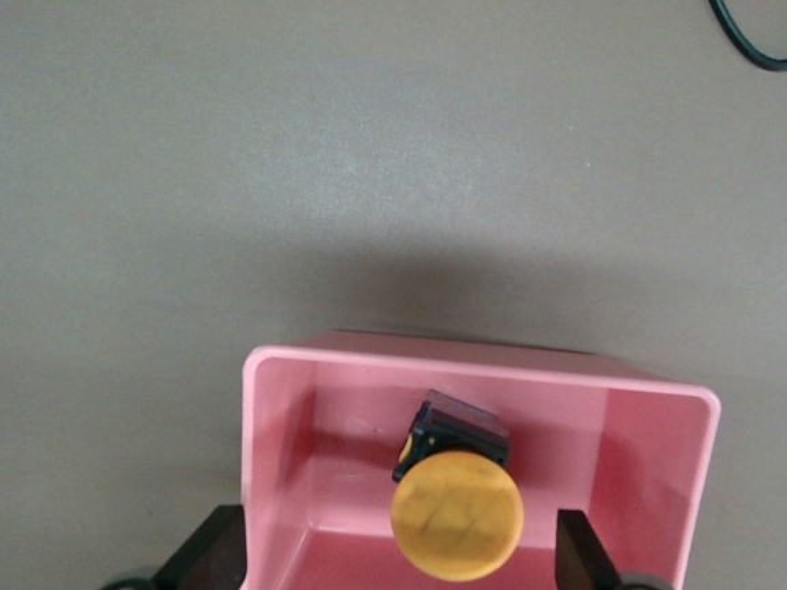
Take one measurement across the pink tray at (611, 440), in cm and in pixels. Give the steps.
Real size ≈ 14.5 cm
Endpoints: (241, 492), (698, 504)
Size in the image = √((698 − 241)² + (504 − 492)²) = 457 px
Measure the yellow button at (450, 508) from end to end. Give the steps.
Real size ≈ 3.8 cm
Endpoints: (411, 469), (504, 562)
Size in the image = √((504 − 411)² + (562 − 469)²) = 132 px
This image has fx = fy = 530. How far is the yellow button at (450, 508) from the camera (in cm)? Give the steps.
Depth = focal length × real size ÷ size in the image = 530 × 3.8 ÷ 132 = 15.3 cm
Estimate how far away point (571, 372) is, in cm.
16.7
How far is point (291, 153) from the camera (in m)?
0.21
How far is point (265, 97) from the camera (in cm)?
20.5
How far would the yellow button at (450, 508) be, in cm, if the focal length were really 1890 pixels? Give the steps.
Depth = focal length × real size ÷ size in the image = 1890 × 3.8 ÷ 132 = 54.4 cm
